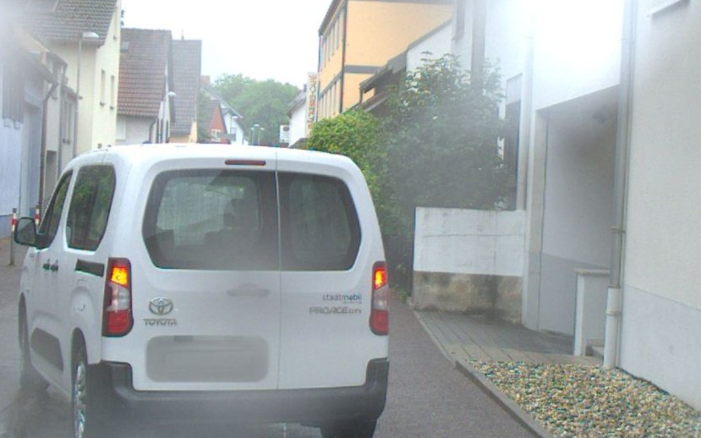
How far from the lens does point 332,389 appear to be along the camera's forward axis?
7.63m

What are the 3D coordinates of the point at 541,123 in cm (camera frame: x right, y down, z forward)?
(258, -122, 1837)

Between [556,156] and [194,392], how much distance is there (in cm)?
1171

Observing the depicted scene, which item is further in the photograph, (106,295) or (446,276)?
(446,276)

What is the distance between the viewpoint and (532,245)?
731 inches

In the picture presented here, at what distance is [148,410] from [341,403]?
107 cm

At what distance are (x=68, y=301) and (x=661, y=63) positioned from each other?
6.37 metres

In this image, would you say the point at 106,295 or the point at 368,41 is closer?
the point at 106,295

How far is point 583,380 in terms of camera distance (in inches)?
460

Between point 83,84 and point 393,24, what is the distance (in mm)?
12164

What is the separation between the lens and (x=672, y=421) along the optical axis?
381 inches

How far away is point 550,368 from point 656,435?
132 inches

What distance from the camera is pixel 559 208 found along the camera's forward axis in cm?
1842

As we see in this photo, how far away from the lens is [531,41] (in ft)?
61.6

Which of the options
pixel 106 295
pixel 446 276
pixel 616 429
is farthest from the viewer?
pixel 446 276

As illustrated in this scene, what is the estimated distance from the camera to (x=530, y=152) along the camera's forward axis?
18856 millimetres

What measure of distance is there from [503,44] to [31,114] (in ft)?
71.5

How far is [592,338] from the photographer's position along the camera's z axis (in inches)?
571

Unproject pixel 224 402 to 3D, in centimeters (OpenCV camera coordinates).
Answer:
(-68, 95, 740)

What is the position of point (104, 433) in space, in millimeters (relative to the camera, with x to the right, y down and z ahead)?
(-1306, 1086, 7286)

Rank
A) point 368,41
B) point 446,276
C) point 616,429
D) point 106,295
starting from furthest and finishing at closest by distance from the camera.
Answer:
1. point 368,41
2. point 446,276
3. point 616,429
4. point 106,295

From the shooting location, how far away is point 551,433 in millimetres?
9029
